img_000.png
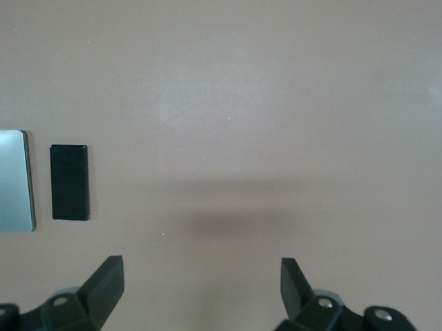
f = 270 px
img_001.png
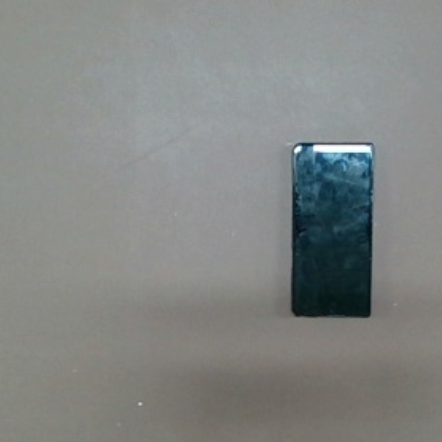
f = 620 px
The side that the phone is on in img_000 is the left.
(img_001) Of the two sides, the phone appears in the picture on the right.
